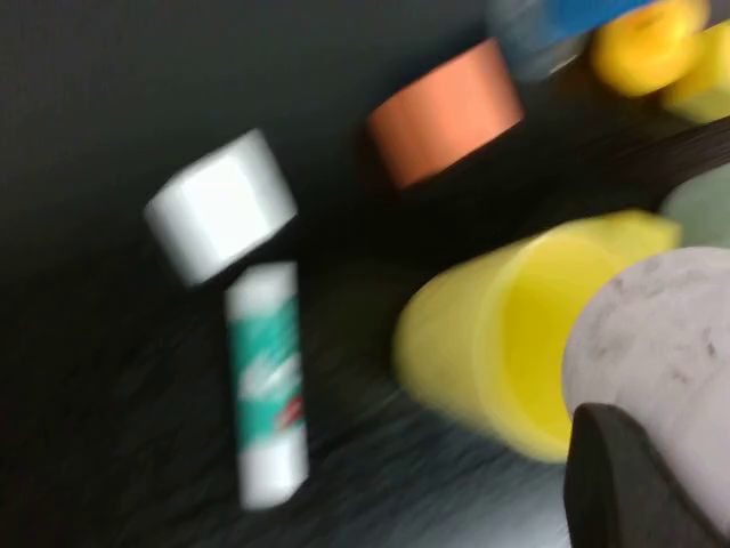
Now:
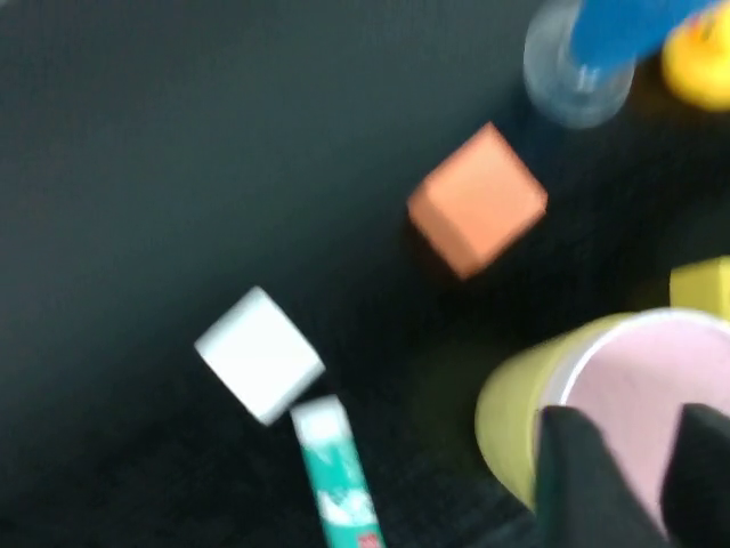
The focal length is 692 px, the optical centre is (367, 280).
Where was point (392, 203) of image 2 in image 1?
[353, 106]
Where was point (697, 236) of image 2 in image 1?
[598, 204]
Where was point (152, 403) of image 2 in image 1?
[77, 249]
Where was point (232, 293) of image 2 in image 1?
[180, 154]
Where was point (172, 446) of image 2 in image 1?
[94, 298]
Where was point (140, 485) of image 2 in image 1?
[52, 333]
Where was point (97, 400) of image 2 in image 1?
[14, 233]
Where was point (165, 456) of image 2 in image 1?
[85, 307]
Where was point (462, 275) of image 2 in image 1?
[405, 191]
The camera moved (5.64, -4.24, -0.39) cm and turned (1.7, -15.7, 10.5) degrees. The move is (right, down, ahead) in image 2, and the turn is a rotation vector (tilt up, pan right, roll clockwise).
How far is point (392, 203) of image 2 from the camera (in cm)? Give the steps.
In image 1: (353, 106)
Lens distortion: small
Corrected for the turn = (353, 106) rotated by (-1.7, 15.7, -10.5) degrees = (514, 111)
Parallax in x = 514 - 392 = 122 px
Pixels from centre = 514 - 367 = 147 px
Depth = (focal length * move right - pixels from centre * move ahead) / parallax = (692 * 5.64 - 147 * (-0.39)) / 122 = (3902.88 - (-57.33)) / 122 = 3960.21 / 122 = 32.5 cm
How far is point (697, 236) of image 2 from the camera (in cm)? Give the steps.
In image 1: (598, 204)
Lens distortion: small
Corrected for the turn = (598, 204) rotated by (-1.7, 15.7, -10.5) degrees = (814, 150)
Parallax in x = 814 - 697 = 117 px
Pixels from centre = 814 - 367 = 447 px
Depth = (focal length * move right - pixels from centre * move ahead) / parallax = (692 * 5.64 - 447 * (-0.39)) / 117 = (3902.88 - (-174.33)) / 117 = 4077.21 / 117 = 34.8 cm
